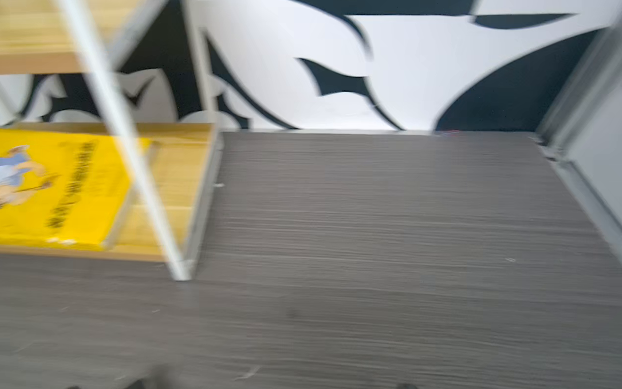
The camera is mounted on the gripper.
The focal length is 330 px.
estimated depth of pixel [97, 178] - 318 millimeters
viewer distance to pixel [540, 252] - 370 millimeters
pixel [274, 364] range from camera - 265 millimeters
measured depth of pixel [529, 61] - 485 millimeters
